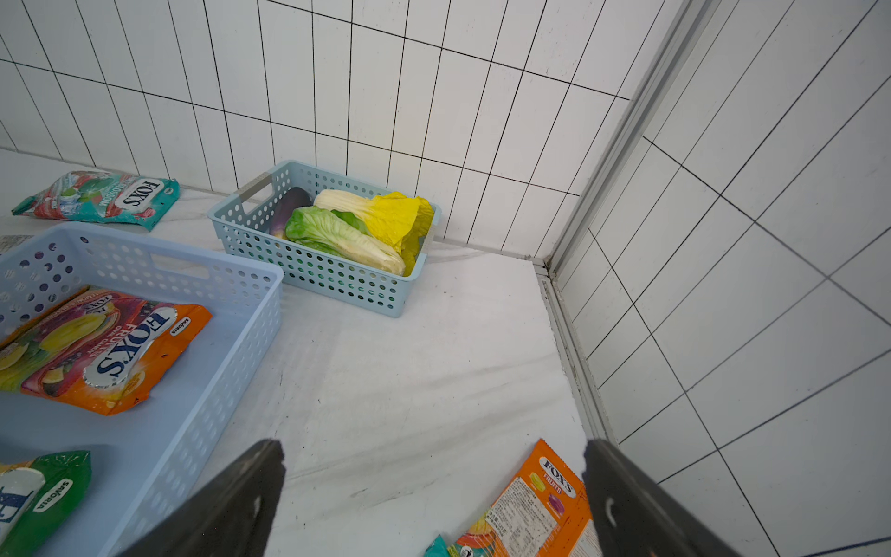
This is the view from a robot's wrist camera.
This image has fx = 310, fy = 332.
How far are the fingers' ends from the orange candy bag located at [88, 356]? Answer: About 39.1 cm
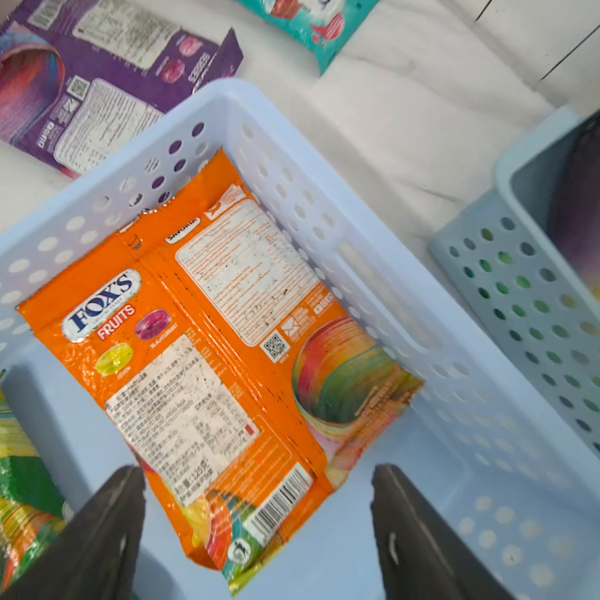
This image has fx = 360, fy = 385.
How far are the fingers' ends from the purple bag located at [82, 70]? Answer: About 26.2 cm
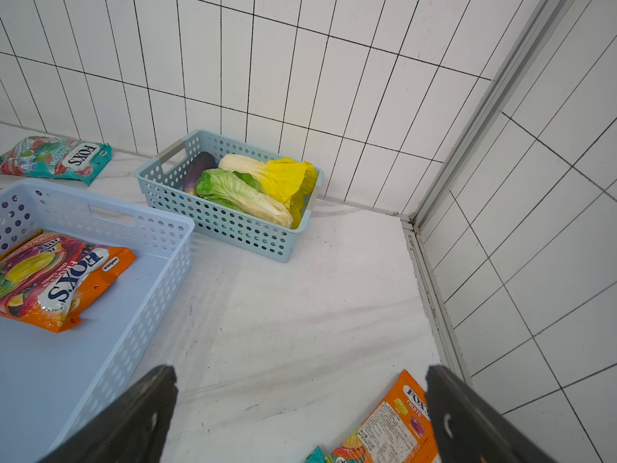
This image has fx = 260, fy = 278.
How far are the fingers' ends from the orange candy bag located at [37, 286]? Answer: About 39.0 cm
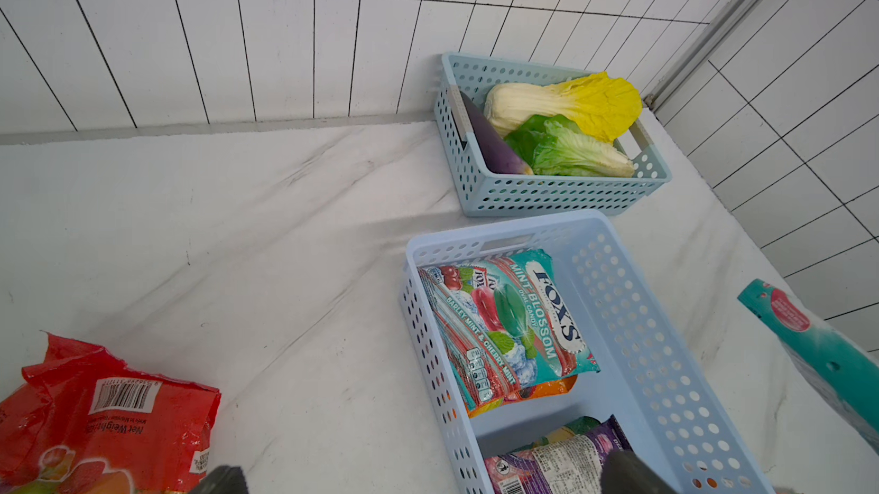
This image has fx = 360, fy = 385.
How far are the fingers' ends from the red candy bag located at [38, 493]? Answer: About 25.0 cm
